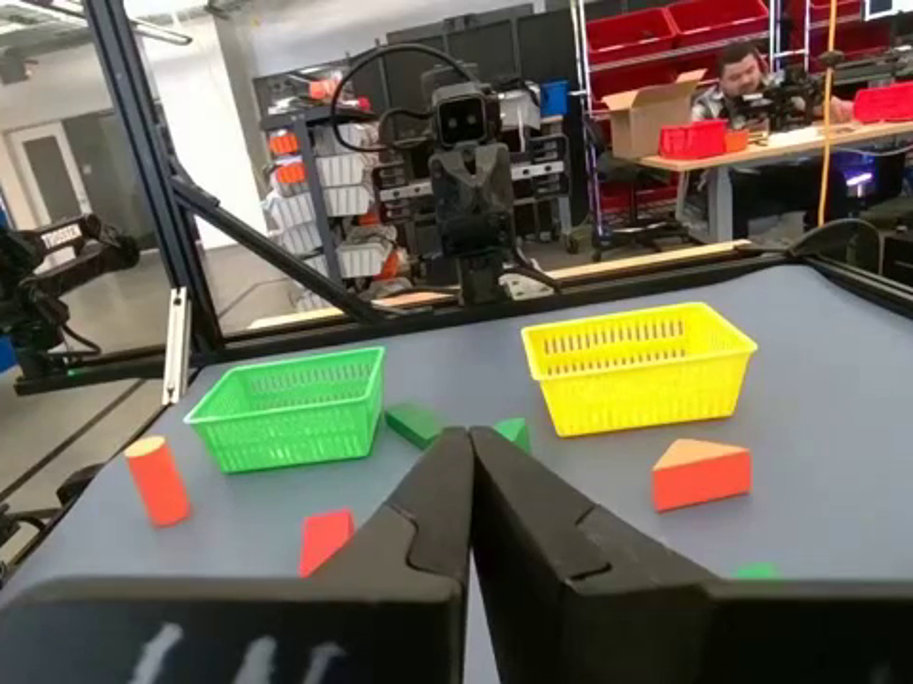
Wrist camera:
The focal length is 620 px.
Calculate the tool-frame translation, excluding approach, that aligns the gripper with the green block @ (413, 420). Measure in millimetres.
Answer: Left: 4mm and down: 176mm.
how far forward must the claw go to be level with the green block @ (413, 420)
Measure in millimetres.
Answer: 351mm.
